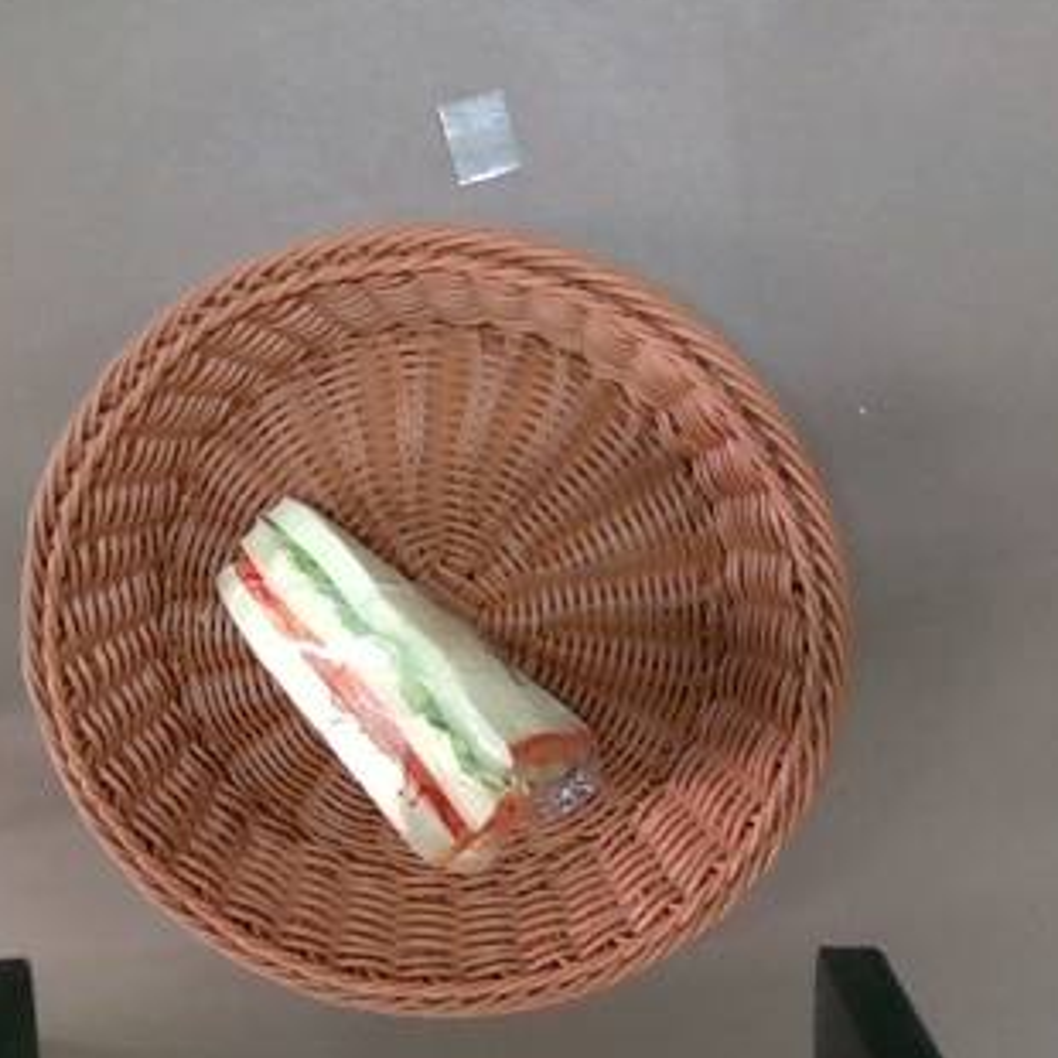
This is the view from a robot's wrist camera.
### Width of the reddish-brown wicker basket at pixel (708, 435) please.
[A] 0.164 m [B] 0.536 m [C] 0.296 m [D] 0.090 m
C

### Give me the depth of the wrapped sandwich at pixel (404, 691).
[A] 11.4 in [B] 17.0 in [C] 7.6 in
B

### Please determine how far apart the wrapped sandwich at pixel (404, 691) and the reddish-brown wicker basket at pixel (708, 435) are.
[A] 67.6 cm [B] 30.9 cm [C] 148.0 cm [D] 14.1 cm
D

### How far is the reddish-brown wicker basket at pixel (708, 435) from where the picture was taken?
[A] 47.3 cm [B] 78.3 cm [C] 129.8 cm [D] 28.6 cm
A

